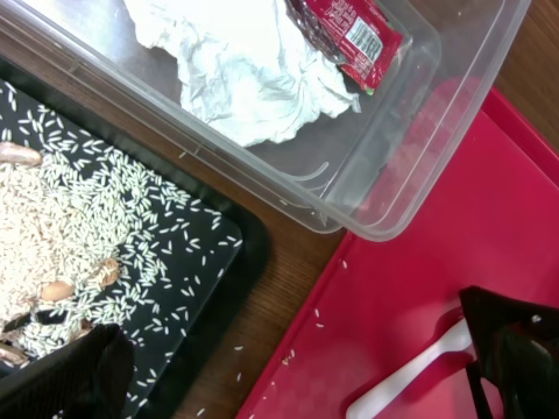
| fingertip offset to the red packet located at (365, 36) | 3.8 centimeters right, 6.6 centimeters up and 22.6 centimeters forward |
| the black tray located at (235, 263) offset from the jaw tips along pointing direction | 15.2 centimeters |
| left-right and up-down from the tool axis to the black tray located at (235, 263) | 5.3 centimeters left and 7.8 centimeters down |
